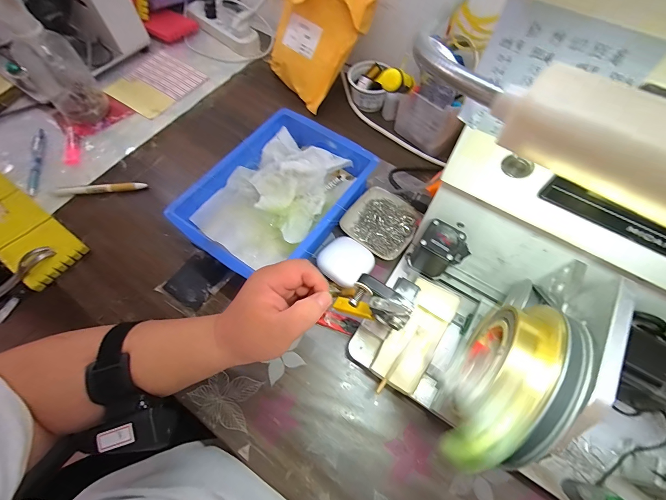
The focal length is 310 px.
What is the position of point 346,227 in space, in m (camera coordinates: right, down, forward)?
(0.021, -0.033, 0.459)

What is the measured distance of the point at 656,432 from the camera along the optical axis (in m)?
0.332

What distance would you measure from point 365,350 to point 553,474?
8.73 inches

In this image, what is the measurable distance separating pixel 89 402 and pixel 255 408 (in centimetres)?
16.0

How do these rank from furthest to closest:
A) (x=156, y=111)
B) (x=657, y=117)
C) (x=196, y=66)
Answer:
(x=196, y=66) > (x=156, y=111) > (x=657, y=117)

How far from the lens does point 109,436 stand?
26.6 cm

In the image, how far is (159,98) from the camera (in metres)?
0.592

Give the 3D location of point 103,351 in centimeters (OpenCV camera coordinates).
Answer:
(-20.4, 9.1, 27.9)

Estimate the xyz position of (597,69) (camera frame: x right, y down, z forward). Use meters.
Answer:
(0.132, -0.090, 0.156)

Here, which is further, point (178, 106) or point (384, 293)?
point (178, 106)

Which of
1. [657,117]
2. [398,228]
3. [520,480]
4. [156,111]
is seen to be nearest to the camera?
[657,117]

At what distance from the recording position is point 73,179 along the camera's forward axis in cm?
51.8

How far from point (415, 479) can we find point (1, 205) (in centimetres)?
67.7

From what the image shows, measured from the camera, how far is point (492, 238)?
0.347 meters

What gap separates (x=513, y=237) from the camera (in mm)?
328

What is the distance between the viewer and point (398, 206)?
0.469 metres

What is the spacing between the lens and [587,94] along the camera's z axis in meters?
0.071

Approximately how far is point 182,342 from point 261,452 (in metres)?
0.161

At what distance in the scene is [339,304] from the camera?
1.214ft

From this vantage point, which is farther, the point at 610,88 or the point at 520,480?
the point at 520,480

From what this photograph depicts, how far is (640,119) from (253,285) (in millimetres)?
246

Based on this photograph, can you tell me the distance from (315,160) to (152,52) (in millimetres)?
517

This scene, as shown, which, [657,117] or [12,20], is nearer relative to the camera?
[657,117]
